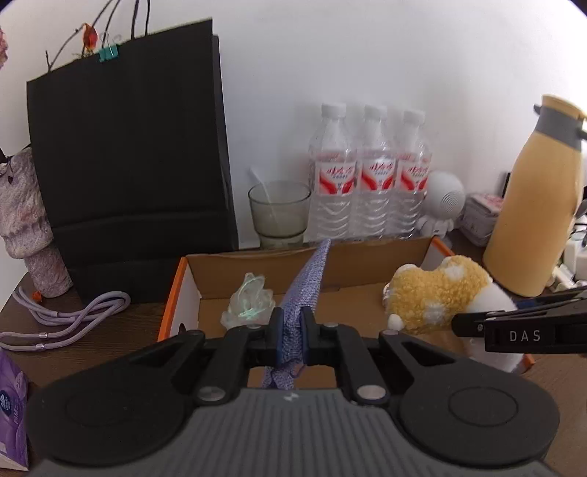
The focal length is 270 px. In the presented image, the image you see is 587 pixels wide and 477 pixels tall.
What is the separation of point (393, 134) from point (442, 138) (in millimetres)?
117

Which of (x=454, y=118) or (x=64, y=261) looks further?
(x=454, y=118)

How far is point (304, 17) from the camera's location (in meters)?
0.270

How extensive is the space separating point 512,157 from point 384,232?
37.8 cm

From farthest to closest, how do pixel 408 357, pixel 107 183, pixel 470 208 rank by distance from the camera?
pixel 470 208, pixel 107 183, pixel 408 357

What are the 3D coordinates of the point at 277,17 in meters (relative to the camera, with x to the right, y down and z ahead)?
(-0.019, -0.299, 0.266)

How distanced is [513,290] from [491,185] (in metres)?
0.252

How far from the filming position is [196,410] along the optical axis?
2.01 inches

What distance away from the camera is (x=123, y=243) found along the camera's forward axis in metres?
0.291

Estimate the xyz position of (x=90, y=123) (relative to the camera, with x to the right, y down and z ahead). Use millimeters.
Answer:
(-215, -130, 212)

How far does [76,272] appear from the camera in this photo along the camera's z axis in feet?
0.970

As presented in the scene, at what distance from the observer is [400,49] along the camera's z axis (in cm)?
30.5

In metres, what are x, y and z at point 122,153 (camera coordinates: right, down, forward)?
(-0.178, -0.098, 0.237)

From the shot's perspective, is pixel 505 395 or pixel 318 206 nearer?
pixel 505 395

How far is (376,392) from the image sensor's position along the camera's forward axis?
0.191ft

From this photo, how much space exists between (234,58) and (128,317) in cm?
36.9

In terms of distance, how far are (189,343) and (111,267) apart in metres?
0.300

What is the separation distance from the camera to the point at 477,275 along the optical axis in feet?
0.620

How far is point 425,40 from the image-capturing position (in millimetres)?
297

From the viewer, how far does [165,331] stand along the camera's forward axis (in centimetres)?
21.2

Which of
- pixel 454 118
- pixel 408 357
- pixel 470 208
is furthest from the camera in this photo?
pixel 470 208

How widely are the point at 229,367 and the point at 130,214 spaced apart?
27.4cm

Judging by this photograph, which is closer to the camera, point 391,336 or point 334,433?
point 334,433
